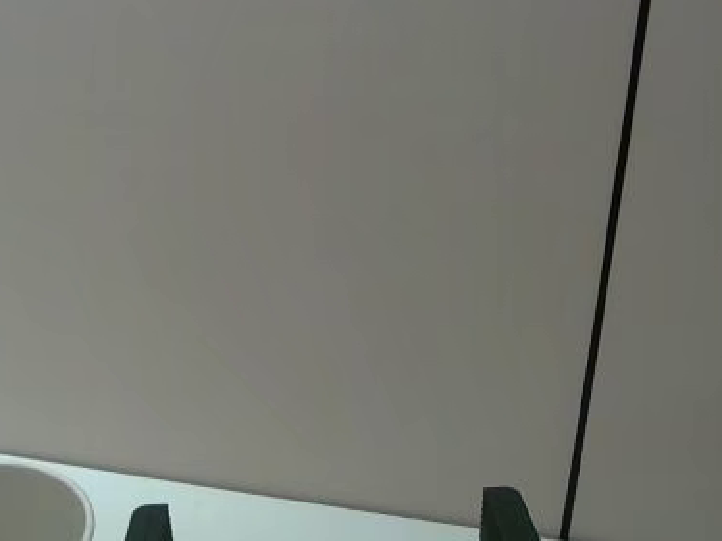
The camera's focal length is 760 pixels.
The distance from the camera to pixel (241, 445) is 43.9 cm.
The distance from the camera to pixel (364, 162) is 36.7 cm.
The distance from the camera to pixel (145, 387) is 43.8 cm.
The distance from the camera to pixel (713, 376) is 37.2 cm.
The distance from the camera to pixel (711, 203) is 34.4 cm.
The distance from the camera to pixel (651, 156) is 34.2 cm.
